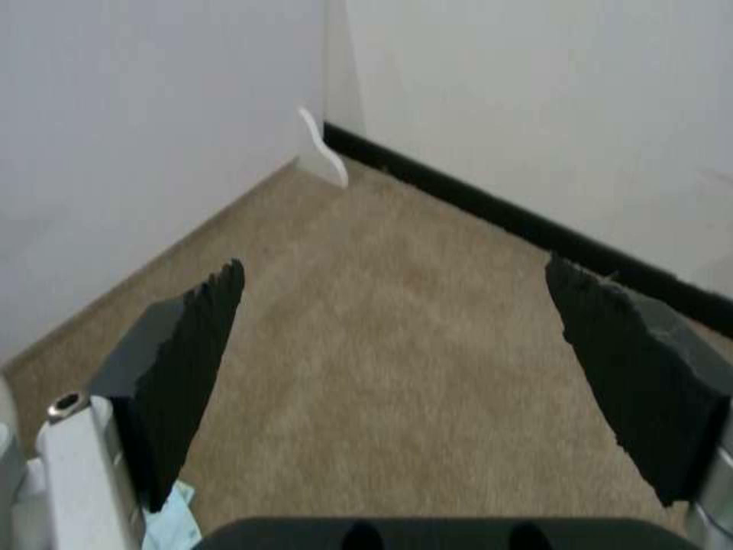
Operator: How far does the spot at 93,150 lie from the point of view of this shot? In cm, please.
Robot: 48.8 cm
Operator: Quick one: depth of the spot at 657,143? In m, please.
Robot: 0.619 m
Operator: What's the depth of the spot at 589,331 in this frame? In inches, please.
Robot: 4.0 in
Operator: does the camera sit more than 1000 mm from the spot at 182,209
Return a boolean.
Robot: false
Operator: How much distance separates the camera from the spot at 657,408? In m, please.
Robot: 0.082 m
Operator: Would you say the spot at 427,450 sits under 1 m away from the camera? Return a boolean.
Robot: true
